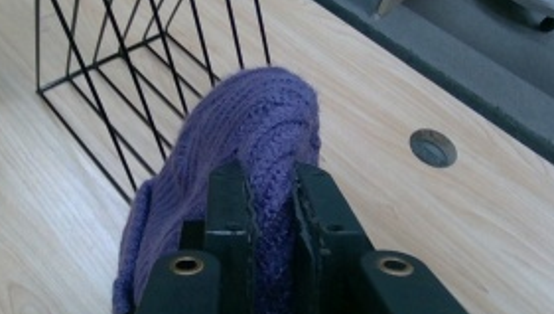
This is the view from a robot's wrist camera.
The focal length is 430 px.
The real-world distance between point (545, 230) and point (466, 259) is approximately 94 millimetres.
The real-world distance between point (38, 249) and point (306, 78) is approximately 317 millimetres.
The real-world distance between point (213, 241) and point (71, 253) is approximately 290 millimetres.
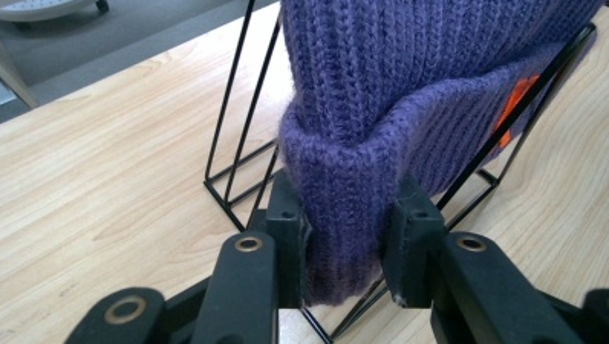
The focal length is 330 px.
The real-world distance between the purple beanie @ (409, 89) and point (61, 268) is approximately 274 millimetres.
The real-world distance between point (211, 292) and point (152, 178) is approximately 255 millimetres.
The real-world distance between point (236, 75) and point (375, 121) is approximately 314 millimetres.
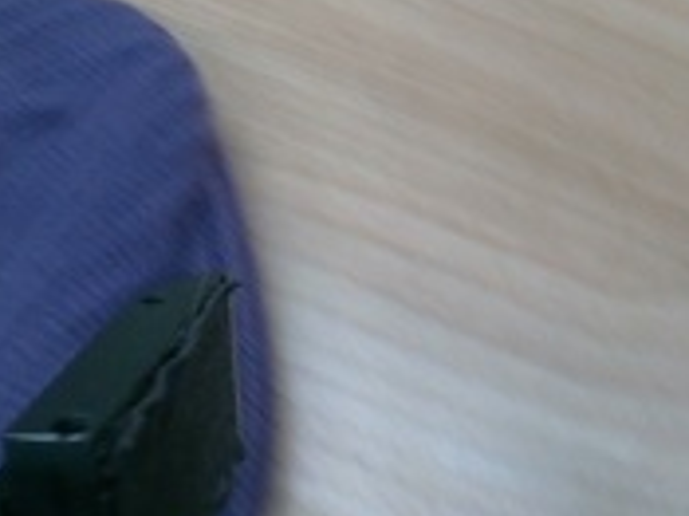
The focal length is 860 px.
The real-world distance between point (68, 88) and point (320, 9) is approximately 55 millimetres.
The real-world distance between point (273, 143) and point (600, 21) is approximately 77 millimetres.
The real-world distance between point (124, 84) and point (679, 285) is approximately 115 millimetres.
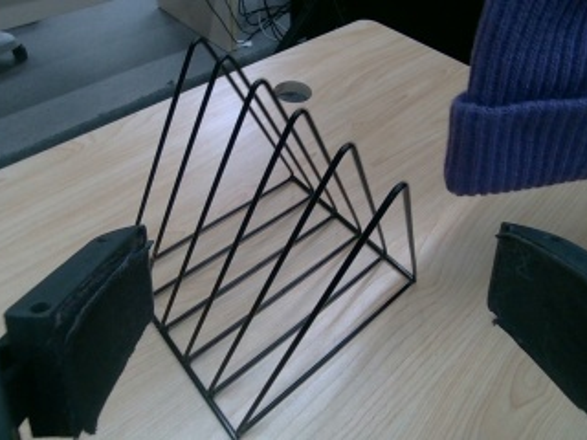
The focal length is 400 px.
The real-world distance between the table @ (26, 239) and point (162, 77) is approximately 1325 millimetres.
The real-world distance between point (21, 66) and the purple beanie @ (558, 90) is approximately 1826 millimetres.
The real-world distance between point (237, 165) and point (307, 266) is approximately 140 millimetres.
